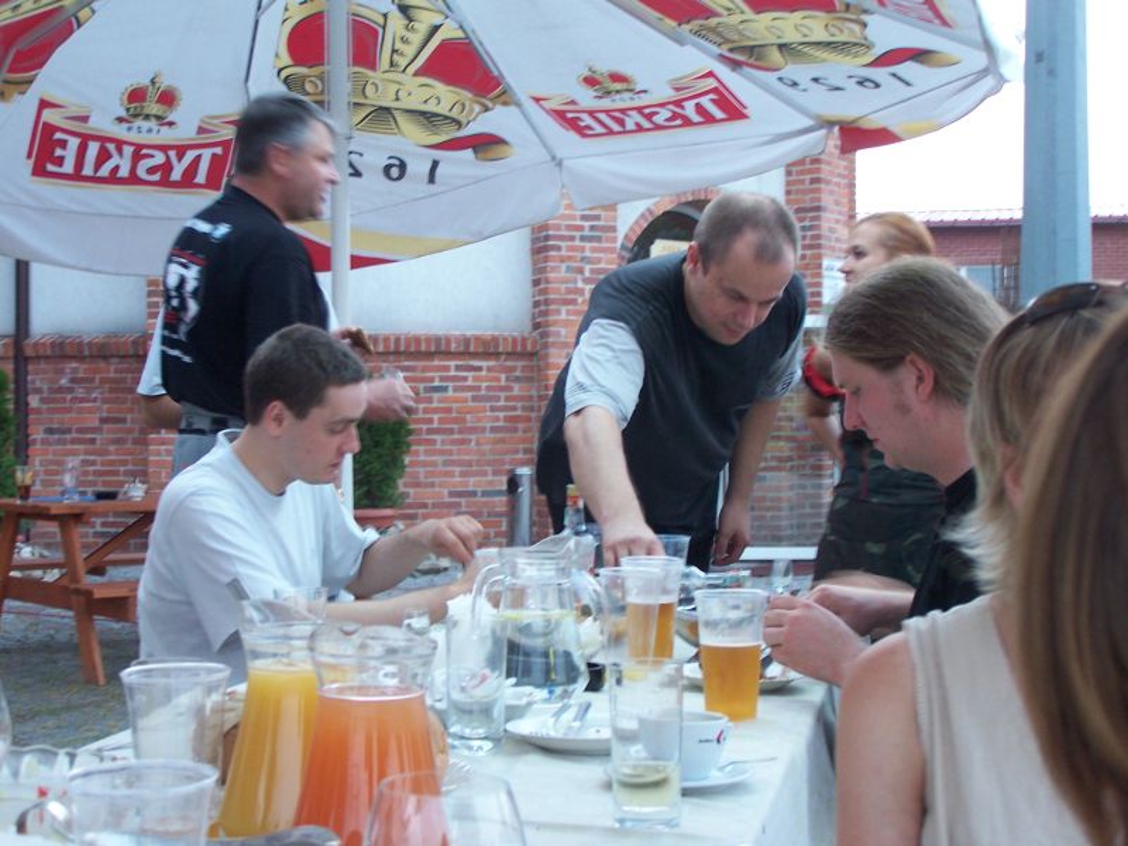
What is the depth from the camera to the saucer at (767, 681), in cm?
244.8
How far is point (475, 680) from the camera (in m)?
2.03
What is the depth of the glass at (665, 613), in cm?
261.7
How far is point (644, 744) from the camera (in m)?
1.70
